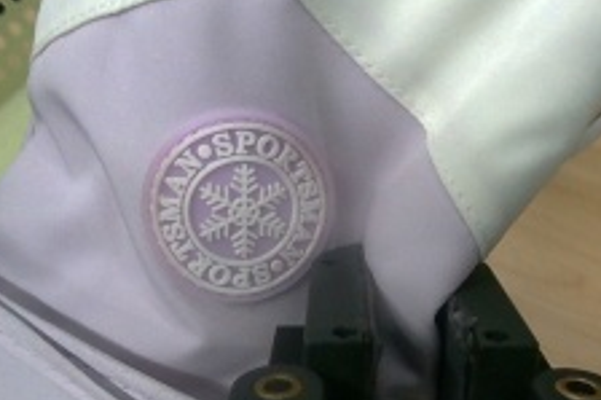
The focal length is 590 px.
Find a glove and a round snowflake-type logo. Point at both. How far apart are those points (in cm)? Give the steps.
Glove: pixel (304, 103), depth: about 7.9 cm
Round snowflake-type logo: pixel (237, 189), depth: about 8.0 cm
Difference in the image plane: about 1.5 cm
Depth difference = 8.0 - 7.9 = 0.1 cm
Total distance = sqrt(difference in the image plane^2 + depth difference^2) = sqrt(1.5^2 + 0.1^2) = 1.5 cm
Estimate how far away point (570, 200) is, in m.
0.30
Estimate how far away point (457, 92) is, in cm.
7.9
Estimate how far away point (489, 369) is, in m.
0.08
